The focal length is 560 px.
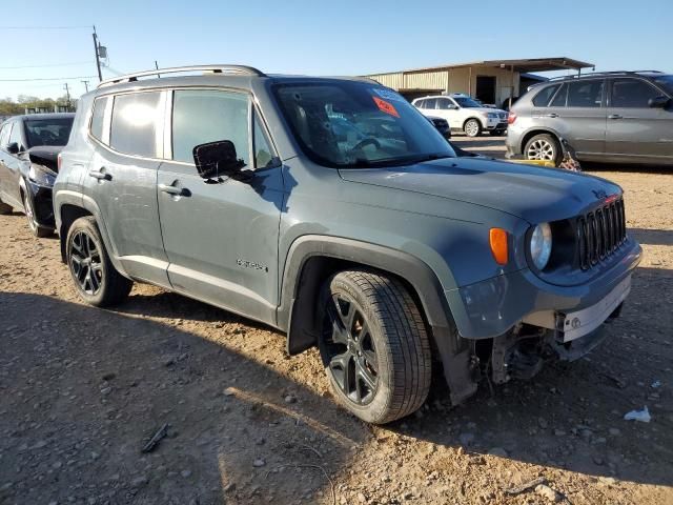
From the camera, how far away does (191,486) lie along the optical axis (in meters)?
2.61

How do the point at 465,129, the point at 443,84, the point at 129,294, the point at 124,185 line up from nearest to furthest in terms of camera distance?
the point at 124,185 < the point at 129,294 < the point at 465,129 < the point at 443,84

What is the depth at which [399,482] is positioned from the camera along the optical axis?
2.61 m

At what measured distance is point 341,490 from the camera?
256 centimetres

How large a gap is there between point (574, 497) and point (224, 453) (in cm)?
165

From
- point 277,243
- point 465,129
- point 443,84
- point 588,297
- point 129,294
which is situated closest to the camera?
point 588,297

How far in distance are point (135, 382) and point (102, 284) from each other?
1.49 metres

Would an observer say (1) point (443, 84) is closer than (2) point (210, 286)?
No

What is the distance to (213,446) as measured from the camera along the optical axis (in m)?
2.90

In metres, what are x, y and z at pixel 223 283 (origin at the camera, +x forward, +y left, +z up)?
(3.56, 0.71, -0.20)

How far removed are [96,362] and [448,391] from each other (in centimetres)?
239

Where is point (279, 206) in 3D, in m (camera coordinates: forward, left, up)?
(3.11, 0.32, 0.25)

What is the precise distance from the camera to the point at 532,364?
2760mm

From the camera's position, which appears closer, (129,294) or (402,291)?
(402,291)

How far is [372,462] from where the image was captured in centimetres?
274

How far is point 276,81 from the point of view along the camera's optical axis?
11.4 feet

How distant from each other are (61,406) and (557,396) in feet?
9.53

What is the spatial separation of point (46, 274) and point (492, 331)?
534cm

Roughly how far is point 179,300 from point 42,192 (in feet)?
11.6

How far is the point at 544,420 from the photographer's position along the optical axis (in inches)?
119

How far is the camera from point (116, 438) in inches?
118

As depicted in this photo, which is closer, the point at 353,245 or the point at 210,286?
the point at 353,245

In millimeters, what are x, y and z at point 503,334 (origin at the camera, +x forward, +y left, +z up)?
(2537, -751, -367)
